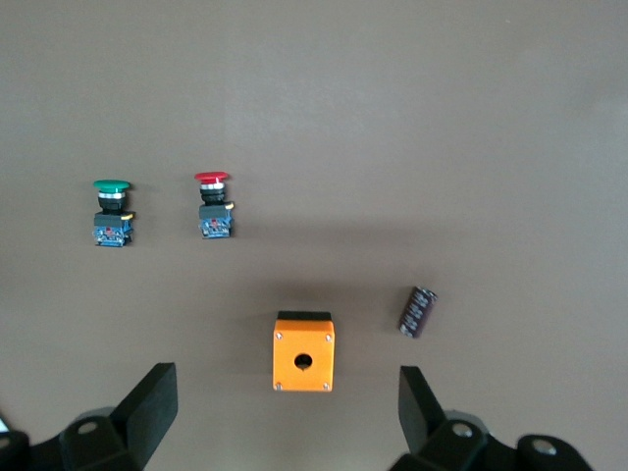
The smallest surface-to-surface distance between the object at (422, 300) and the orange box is 0.091 m.
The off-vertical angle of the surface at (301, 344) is 86°.
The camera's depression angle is 78°.
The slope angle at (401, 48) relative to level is 0°.
